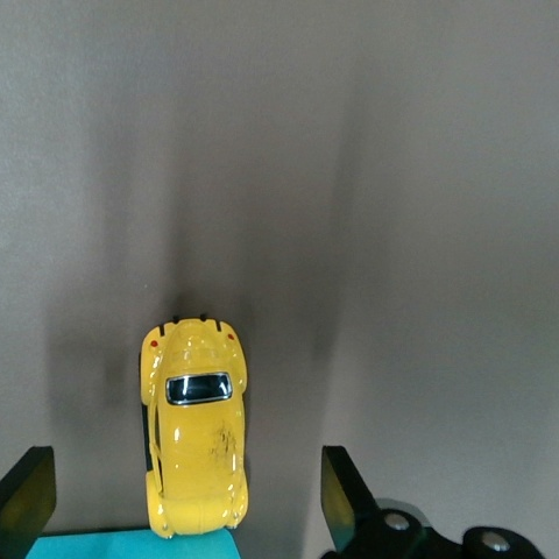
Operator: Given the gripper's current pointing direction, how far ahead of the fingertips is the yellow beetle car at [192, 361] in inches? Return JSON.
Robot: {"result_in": 0.9}
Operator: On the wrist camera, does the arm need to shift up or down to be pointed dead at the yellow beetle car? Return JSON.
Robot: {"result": "up"}
